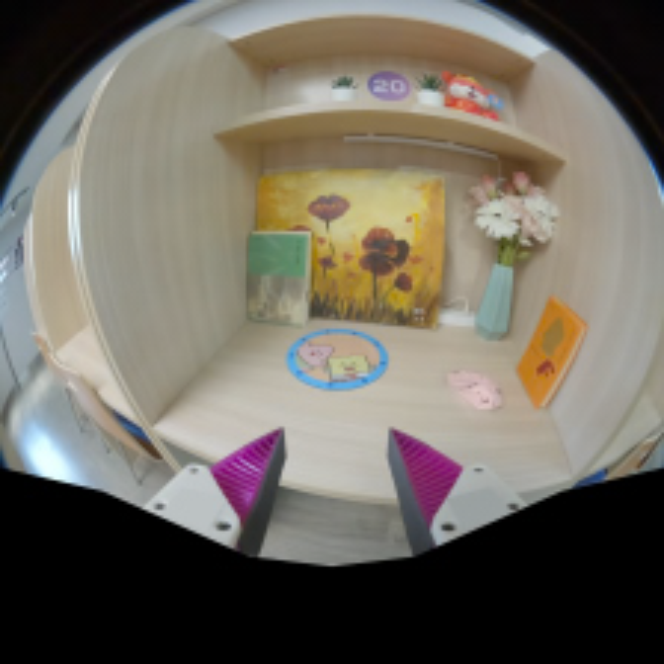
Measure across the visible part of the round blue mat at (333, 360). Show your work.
Real size ≈ 20.8 cm
Opposite edges: (289, 360), (386, 360)
Size in the image = 386 - 289 = 97 px
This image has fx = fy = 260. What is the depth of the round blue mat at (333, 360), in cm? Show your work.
Distance from the camera = focal length · real size / size in the image = 260 · 20.8 / 97 = 55.8 cm
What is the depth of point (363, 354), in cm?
56.3
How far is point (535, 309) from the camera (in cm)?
47.6
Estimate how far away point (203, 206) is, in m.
0.44
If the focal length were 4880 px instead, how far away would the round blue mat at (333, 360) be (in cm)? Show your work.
Distance from the camera = focal length · real size / size in the image = 4880 · 20.8 / 97 = 1046.4 cm
